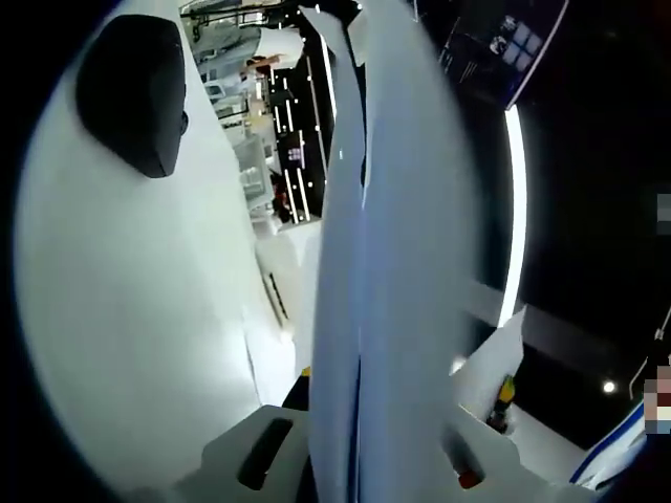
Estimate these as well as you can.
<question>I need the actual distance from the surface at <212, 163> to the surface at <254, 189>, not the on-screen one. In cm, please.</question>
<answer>Somewhere around 80.1 centimeters.</answer>
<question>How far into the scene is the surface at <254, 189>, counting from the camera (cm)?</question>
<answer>The surface at <254, 189> sits about 100.9 centimeters away.</answer>
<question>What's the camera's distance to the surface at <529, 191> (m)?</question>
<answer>That's 1.291 meters.</answer>
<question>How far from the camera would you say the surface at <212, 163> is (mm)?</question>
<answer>It's about 279 millimeters away.</answer>
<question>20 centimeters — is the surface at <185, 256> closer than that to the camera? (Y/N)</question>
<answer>Y</answer>
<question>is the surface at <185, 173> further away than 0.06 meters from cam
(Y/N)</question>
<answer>Y</answer>
